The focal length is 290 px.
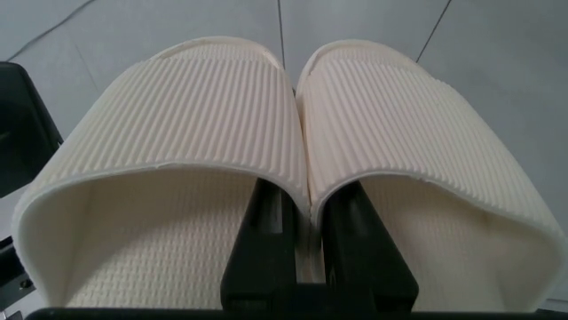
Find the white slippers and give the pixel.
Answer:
(213, 116)

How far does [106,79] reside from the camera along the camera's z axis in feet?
3.608

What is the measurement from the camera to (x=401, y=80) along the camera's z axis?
0.469ft
